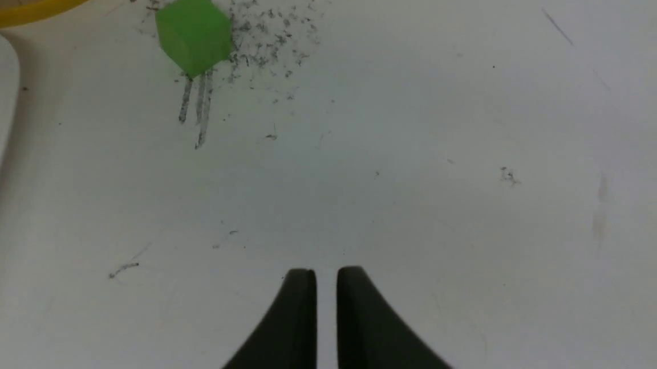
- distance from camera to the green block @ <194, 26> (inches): 12.7
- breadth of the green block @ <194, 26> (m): 0.049
